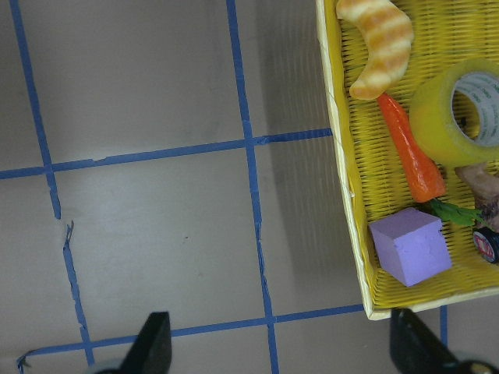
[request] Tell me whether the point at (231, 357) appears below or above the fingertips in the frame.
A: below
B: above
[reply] A
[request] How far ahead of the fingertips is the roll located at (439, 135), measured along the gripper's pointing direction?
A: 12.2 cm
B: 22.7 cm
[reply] B
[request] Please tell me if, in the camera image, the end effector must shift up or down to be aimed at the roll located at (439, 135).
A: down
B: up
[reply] B
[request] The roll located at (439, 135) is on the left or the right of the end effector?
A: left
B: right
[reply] B
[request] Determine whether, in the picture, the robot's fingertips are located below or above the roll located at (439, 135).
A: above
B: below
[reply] B
